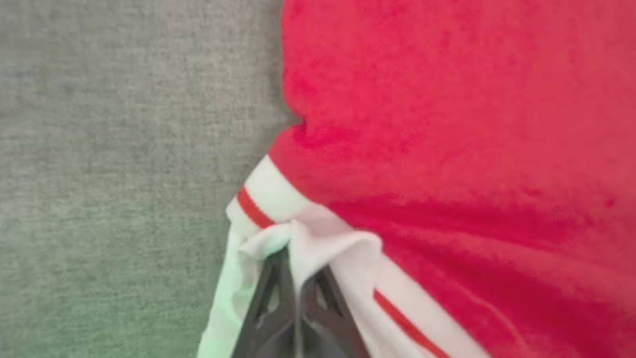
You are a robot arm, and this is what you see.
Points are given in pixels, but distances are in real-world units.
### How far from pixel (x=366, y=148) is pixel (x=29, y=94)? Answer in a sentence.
The straight-line distance between pixel (x=29, y=94) and pixel (x=366, y=148) is 88 mm.

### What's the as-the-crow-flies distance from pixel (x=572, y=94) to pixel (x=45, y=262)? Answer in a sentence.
The direct distance between pixel (x=572, y=94) and pixel (x=45, y=262) works out to 163 mm.

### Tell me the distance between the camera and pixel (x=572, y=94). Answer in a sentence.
The camera is separated from pixel (x=572, y=94) by 131 mm.

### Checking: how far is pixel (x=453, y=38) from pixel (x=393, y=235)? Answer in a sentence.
Pixel (x=393, y=235) lies at a distance from pixel (x=453, y=38) of about 63 mm.

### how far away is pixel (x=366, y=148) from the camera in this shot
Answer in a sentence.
From the viewpoint of this photo, pixel (x=366, y=148) is 109 mm away.

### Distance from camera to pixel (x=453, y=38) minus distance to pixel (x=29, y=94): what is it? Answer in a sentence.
The front-to-back separation from pixel (x=29, y=94) back to pixel (x=453, y=38) is 29 mm.

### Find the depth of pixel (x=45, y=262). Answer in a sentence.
Along the camera's viewing axis, pixel (x=45, y=262) is 90 mm out.

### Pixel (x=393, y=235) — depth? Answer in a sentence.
The distance from the camera to pixel (x=393, y=235) is 110 mm.

